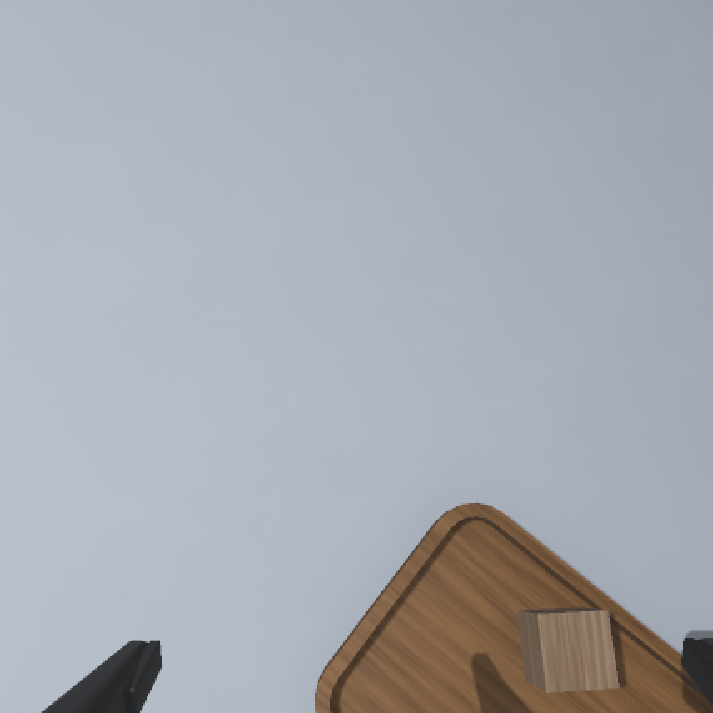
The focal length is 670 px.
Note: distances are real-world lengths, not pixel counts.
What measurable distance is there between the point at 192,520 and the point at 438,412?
15.8cm

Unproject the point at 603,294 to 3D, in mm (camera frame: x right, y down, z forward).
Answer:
(161, -40, 439)

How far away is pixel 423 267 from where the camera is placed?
1.438 ft

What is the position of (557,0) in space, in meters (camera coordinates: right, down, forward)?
(0.150, -0.265, 0.512)

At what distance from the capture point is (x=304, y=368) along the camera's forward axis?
41.3cm

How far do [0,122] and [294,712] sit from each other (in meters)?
0.414

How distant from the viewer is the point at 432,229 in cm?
44.7

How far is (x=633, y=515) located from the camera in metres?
0.395

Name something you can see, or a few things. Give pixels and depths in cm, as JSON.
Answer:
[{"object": "cube", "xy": [567, 648], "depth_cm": 33.2}]

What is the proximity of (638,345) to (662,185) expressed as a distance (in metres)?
0.121

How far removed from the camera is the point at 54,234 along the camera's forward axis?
1.418 ft

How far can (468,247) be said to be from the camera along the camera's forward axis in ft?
1.458

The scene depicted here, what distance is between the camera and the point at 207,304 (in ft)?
1.387

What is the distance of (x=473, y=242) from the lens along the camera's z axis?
0.446 m
